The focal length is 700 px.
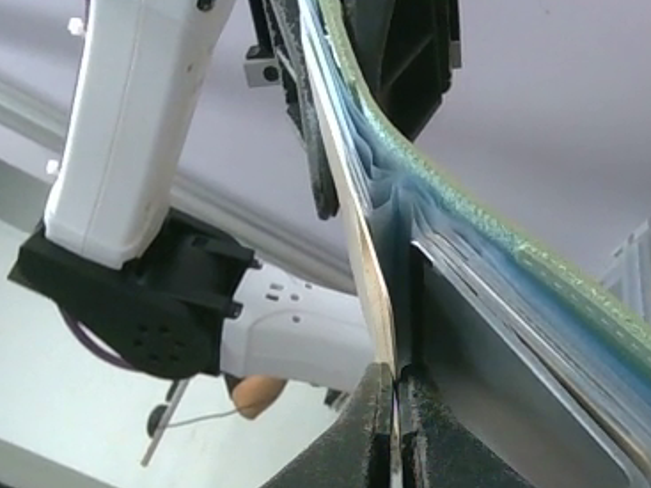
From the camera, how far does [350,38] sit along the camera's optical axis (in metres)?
0.20

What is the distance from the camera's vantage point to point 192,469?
2.74m

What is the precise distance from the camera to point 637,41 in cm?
57.5

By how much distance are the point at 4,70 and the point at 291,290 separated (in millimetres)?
495

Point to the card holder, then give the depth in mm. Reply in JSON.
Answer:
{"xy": [568, 290], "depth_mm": 106}

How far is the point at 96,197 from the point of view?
1.327 feet

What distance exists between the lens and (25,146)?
112.8 cm

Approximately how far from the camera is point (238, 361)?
446 millimetres

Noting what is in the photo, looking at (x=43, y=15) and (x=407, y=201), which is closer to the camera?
(x=407, y=201)

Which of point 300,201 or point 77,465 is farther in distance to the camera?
point 77,465

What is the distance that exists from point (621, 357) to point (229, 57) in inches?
24.83

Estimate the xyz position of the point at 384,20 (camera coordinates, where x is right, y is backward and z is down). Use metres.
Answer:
(0.017, -0.203, -0.063)

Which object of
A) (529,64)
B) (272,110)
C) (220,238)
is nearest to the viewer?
(220,238)

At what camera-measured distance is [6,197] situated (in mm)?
3307

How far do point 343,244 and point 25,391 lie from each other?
2.32 meters

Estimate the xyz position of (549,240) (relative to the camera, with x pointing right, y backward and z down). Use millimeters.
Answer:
(241, -734, -4)

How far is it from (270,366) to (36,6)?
47.3cm

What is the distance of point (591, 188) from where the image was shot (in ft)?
2.23
